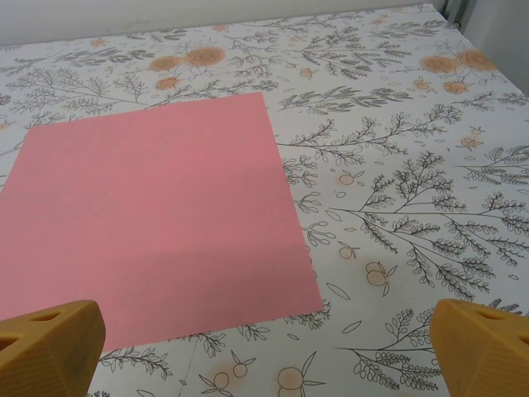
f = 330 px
To line the gripper up with the floral cloth at <401, 127> in its own frame, it must move 0.4 inches up.
To center on the floral cloth at <401, 127>, the arm must translate right.
The paper at <154, 212> is positioned to the gripper's left.
The approach-axis offset between the TCP and the floral cloth at <401, 127> is 6.8 inches.
